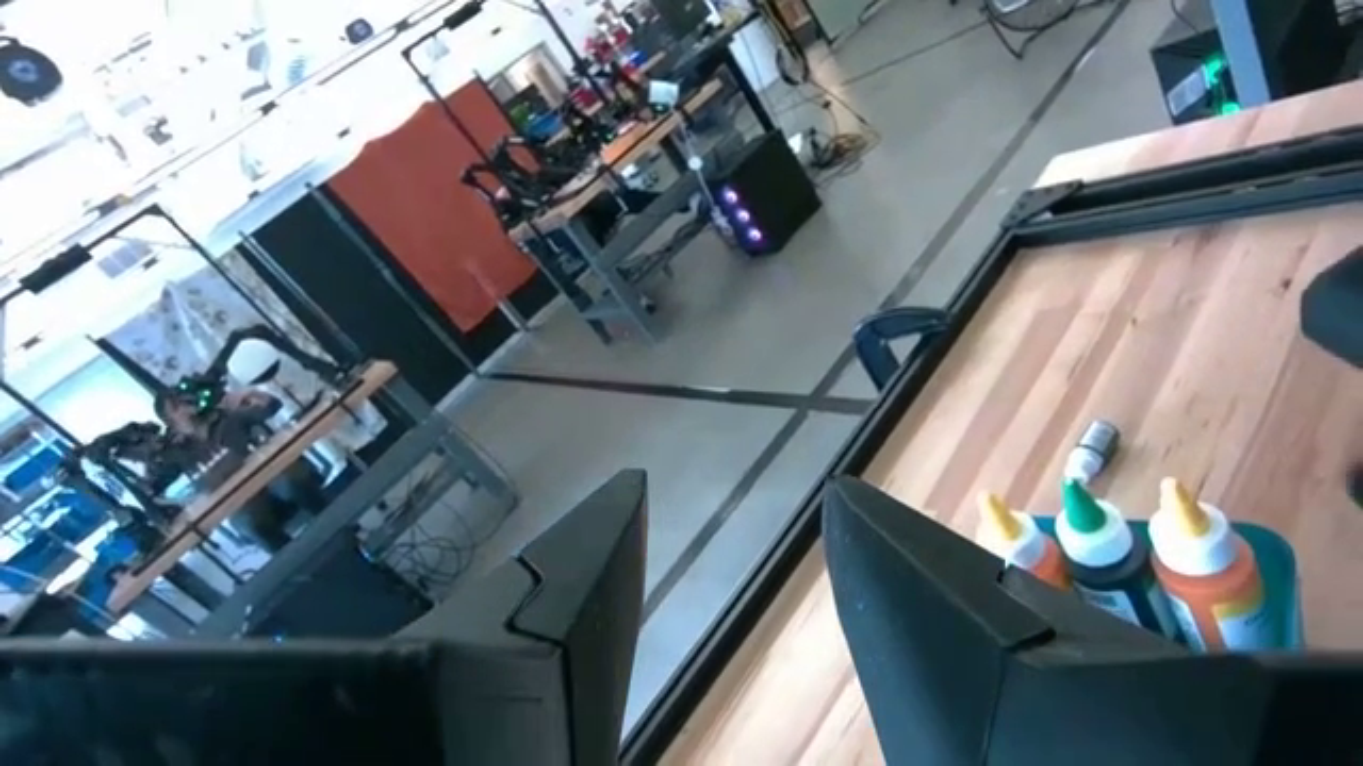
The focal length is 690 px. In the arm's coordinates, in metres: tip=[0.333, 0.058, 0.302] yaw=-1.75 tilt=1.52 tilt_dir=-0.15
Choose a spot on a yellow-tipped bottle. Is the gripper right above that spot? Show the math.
Yellow-tipped bottle: pixel (1010, 535)
Spot straight below the gripper: below the picture
Error right in the picture ≈ 0.057 m
Error up in the picture ≈ 0.169 m
Picture right, in the arm's axes = (cos(yaw), sin(yaw)) = (cos(-1.75), sin(-1.75)) = (-0.178, -0.984)
Picture up, in the arm's axes = (-sin(yaw), cos(yaw)) = (0.984, -0.178)
Move = error right · picture right + error up · picture up = 0.057 · (-0.178, -0.984) + 0.169 · (0.984, -0.178) = (0.156, -0.086) m
New position = tip + move = (0.333, 0.058) + (0.156, -0.086) = (0.489, -0.028) m
Length of the move = √(0.156² + (-0.086)²) = 0.178 m
Lined up (within 0.02 m)? 0.178 ≥ 0.02, so no
